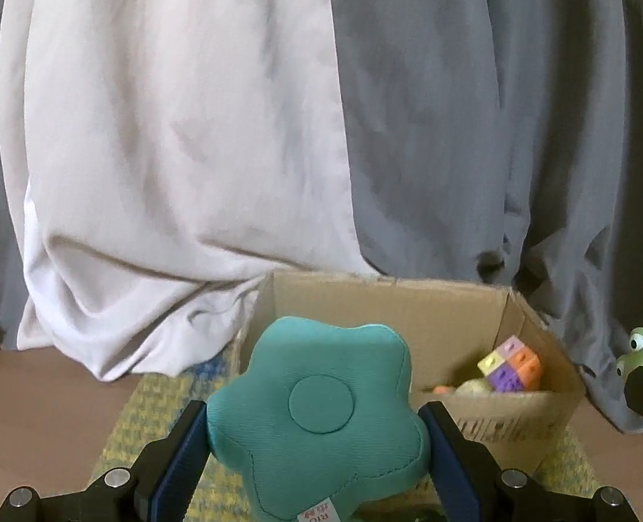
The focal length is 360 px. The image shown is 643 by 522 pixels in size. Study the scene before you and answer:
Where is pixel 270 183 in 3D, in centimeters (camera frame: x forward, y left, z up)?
(37.2, 5.3, 8.2)

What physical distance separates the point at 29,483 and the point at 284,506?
0.353 meters

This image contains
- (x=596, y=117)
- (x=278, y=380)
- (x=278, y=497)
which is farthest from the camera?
(x=596, y=117)

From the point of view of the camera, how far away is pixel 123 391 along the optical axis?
367mm

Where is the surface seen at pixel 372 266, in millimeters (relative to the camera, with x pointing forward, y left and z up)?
(494, -70, -7)

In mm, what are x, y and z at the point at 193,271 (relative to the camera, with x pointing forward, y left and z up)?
(413, 151, -9)

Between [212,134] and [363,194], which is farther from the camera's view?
[363,194]

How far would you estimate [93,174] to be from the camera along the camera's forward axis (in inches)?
11.49

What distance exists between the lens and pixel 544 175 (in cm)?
40.7

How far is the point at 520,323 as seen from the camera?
0.939ft

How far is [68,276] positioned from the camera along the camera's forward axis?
1.090 ft

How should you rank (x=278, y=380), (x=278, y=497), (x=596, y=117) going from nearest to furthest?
(x=278, y=497), (x=278, y=380), (x=596, y=117)

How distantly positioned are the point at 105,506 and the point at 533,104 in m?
0.546

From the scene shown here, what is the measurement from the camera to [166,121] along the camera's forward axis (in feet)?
1.165

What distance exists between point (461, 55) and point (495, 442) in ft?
1.124

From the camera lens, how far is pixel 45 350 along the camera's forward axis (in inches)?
16.64

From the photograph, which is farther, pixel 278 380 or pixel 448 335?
pixel 448 335

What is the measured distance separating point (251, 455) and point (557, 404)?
0.194 meters

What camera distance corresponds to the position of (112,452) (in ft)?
0.922

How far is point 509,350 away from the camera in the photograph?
24.7cm

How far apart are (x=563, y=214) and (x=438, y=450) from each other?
36.2 centimetres

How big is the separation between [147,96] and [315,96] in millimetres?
189
